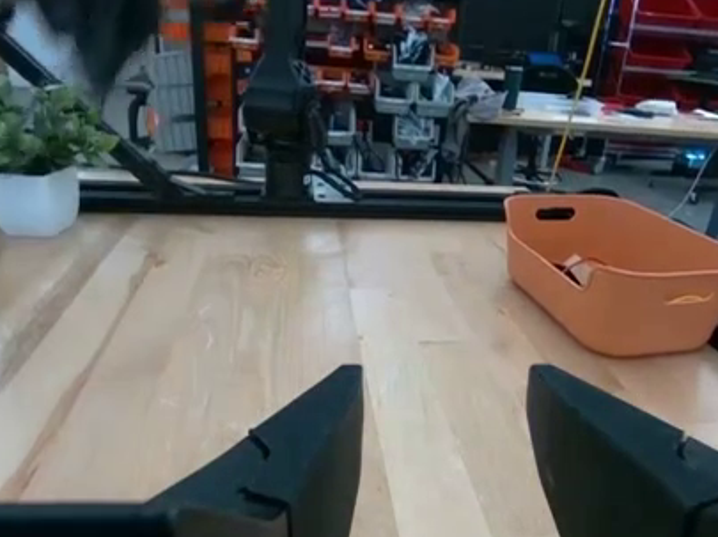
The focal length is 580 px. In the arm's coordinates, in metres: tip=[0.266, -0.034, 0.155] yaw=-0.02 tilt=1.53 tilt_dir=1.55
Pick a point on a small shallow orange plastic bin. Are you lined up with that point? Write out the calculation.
Small shallow orange plastic bin: at (642, 300)
Where the gripper would land, going straight down: below the picture
Offset right in the picture ≈ 0.183 m
Offset up in the picture ≈ 0.292 m
Picture right, in the arm's axes = (cos(yaw), sin(yaw)) = (cos(-0.02), sin(-0.02)) = (1.000, -0.020)
Picture up, in the arm's axes = (-sin(yaw), cos(yaw)) = (0.020, 1.000)
Move = offset right × picture right + offset up × picture up = 0.183 × (1.000, -0.020) + 0.292 × (0.020, 1.000) = (0.189, 0.288) m
Target = tip + move = (0.266, -0.034) + (0.189, 0.288) = (0.455, 0.254) m
Distance to move = √(0.189² + 0.288²) = 0.344 m
Lined up (within 0.02 m)? 0.344 ≥ 0.02, so no
